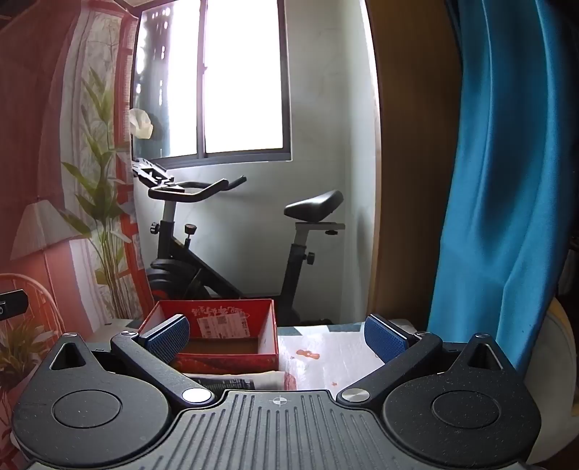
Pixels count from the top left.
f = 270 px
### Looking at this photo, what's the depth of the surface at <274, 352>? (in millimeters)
487

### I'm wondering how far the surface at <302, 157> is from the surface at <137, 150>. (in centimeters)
99.7

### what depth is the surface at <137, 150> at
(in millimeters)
1409

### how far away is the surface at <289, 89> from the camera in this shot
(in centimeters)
120.2

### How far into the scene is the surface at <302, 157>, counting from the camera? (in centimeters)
126.8

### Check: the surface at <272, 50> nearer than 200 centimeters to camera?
Yes

